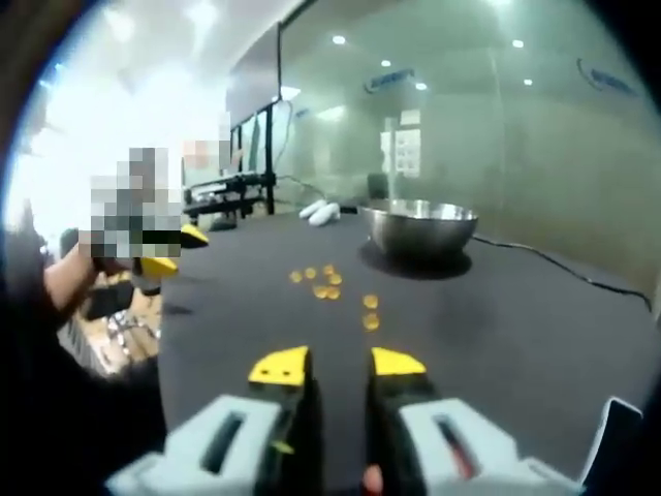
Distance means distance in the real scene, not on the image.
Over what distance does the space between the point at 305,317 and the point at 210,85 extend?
10.565ft

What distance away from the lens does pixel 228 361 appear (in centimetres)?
15.0

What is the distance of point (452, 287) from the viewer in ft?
0.86

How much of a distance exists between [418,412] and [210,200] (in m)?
1.97

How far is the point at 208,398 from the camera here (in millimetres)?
109

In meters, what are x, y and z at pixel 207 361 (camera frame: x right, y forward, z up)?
(-0.117, 0.145, -0.098)

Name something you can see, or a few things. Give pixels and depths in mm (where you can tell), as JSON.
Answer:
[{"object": "dark cable", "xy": [612, 287]}, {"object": "bowl", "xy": [418, 227], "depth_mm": 257}, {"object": "candies", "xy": [331, 285], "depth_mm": 282}]

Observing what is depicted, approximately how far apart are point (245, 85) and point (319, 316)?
1.04 metres

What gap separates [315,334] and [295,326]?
0.02 m

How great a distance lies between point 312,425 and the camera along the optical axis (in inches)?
4.04

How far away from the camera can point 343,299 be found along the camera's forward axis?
0.25m

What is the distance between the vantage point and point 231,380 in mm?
130

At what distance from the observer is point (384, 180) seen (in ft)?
2.60

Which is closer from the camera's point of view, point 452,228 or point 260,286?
point 452,228

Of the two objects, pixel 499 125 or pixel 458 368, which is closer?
pixel 458 368

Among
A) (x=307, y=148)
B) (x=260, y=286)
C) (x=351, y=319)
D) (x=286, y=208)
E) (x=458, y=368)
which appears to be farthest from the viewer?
(x=286, y=208)

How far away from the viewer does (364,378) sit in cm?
14.1

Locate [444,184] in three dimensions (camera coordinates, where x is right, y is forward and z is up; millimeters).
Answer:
(325, 602, 204)
